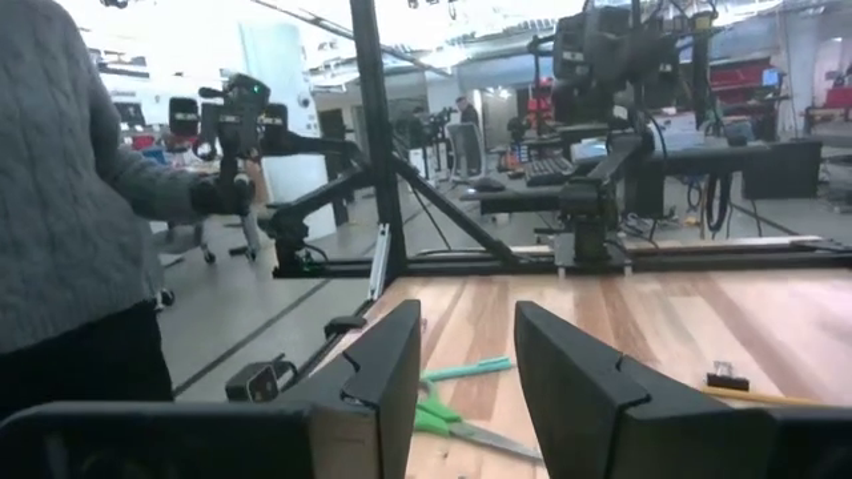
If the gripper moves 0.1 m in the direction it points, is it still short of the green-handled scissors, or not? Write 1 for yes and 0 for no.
1
